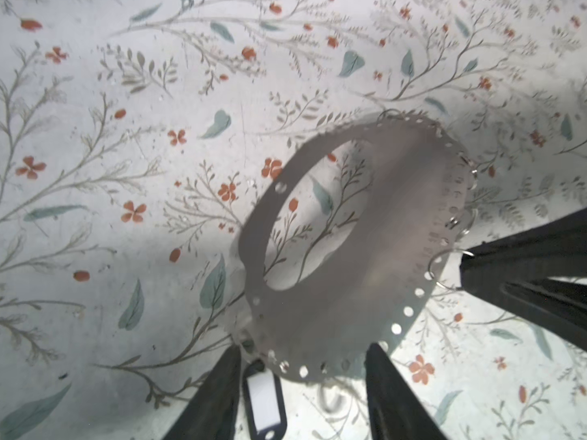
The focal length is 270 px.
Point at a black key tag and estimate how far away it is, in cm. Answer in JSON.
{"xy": [265, 408], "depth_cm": 15.3}
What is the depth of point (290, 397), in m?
0.17
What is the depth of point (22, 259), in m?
0.15
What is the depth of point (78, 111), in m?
0.18
